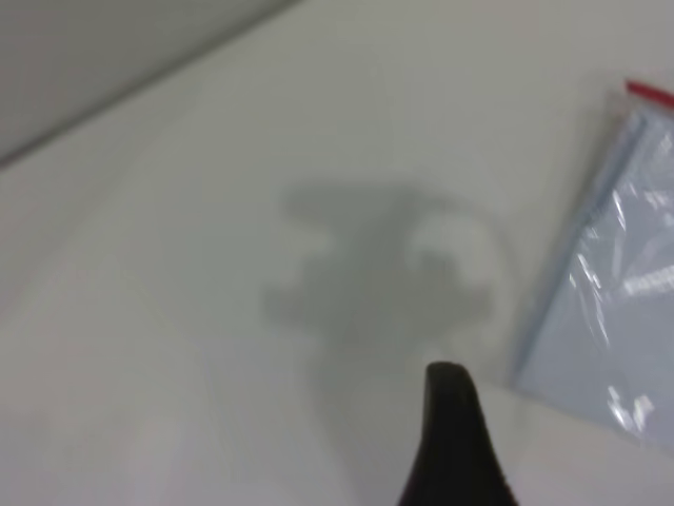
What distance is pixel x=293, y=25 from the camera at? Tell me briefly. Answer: Its depth is about 0.486 m.
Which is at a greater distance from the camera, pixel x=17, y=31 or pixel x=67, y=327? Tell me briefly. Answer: Probably pixel x=67, y=327.
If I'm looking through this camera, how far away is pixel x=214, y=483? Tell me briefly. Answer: Close to 0.487 m.
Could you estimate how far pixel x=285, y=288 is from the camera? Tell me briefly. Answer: Roughly 0.485 m.
